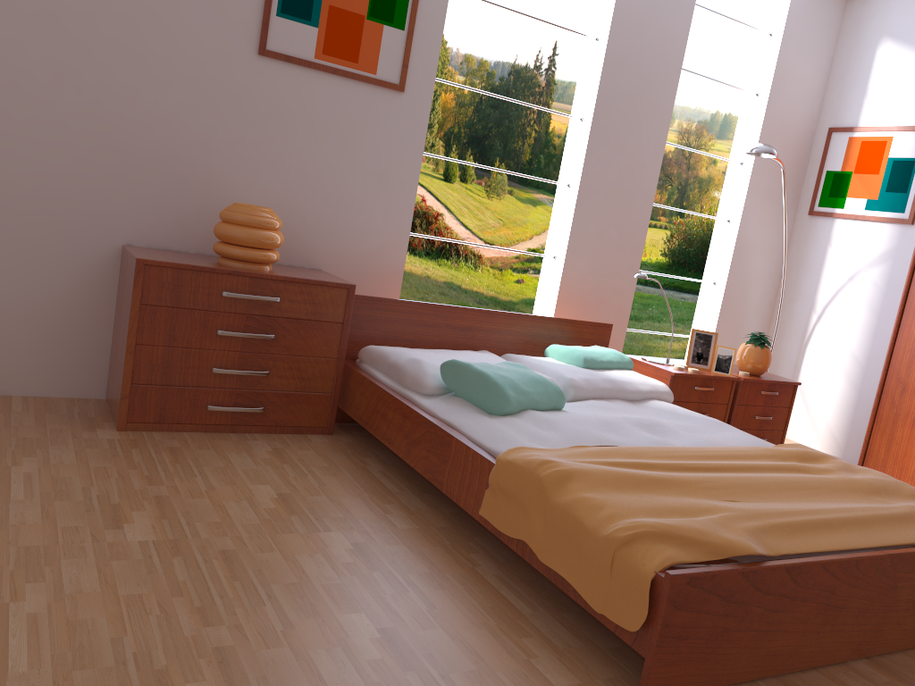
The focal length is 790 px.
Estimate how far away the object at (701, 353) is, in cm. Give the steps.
Edge pixels: (705, 330), (698, 369)
Real size ≈ 19.4 cm
Size in pixels = sqrt((705 - 698)^2 + (369 - 330)^2) = 40 px
Depth = focal length * real size / size in pixels = 790 * 19.4 / 40 = 383.1 cm
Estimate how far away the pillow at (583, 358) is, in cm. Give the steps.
Edge pixels: (544, 356), (630, 358)
Real size ≈ 39.8 cm
Size in pixels = sqrt((630 - 544)^2 + (358 - 356)^2) = 86 px
Depth = focal length * real size / size in pixels = 790 * 39.8 / 86 = 365.6 cm
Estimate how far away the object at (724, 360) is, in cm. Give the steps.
Edge pixels: (726, 346), (721, 374)
Real size ≈ 13.5 cm
Size in pixels = sqrt((726 - 721)^2 + (374 - 346)^2) = 28 px
Depth = focal length * real size / size in pixels = 790 * 13.5 / 28 = 380.9 cm
